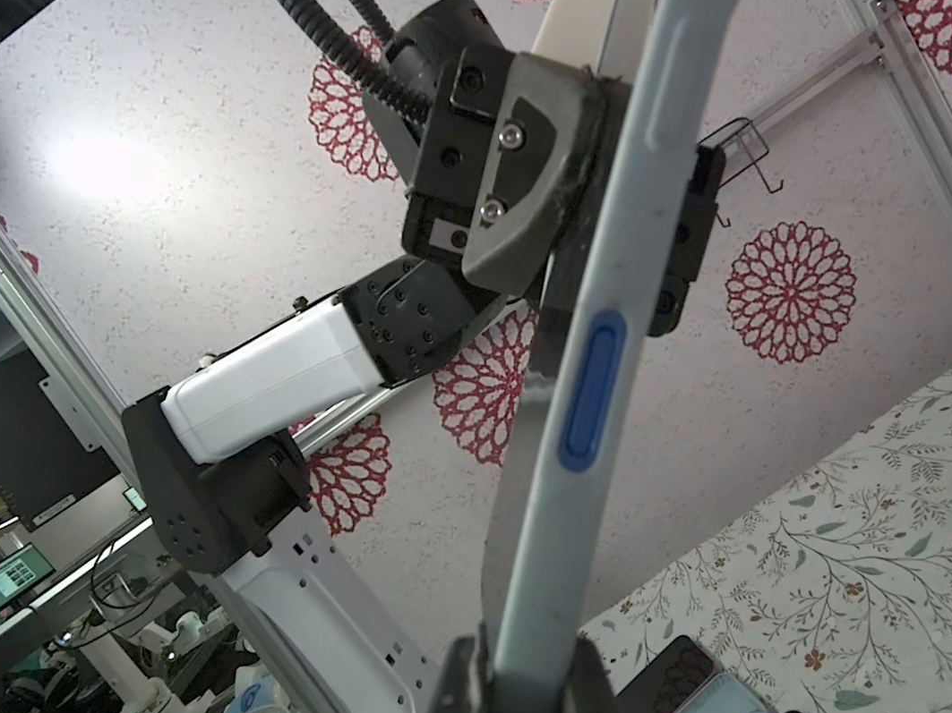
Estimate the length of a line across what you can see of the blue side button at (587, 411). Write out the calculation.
Real size: about 2.0 cm
Opposite edges: (574, 470), (611, 310)
Apparent size = sqrt((611 - 574)^2 + (470 - 310)^2) = 164 px
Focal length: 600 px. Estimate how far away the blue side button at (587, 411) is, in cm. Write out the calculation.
Depth = focal length * real size / apparent size = 600 * 2.0 / 164 = 7.3 cm
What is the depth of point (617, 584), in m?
0.806
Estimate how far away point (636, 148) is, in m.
0.078
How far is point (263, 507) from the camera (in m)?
0.431
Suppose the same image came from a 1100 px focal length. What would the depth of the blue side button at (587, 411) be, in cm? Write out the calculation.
Depth = focal length * real size / apparent size = 1100 * 2.0 / 164 = 13.4 cm
